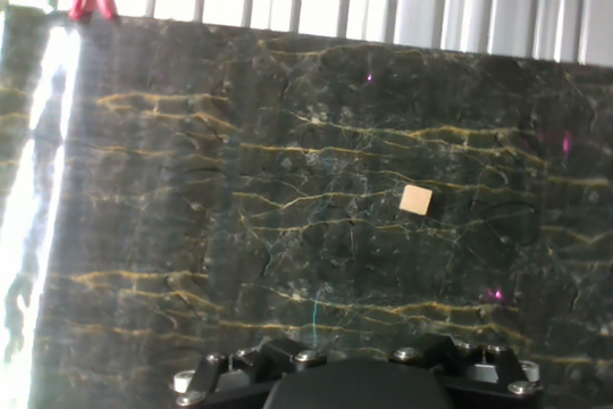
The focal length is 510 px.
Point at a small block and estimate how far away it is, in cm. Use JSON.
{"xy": [417, 194], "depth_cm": 40.9}
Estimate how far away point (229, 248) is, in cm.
42.1
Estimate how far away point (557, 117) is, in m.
0.431
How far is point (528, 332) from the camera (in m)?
0.425
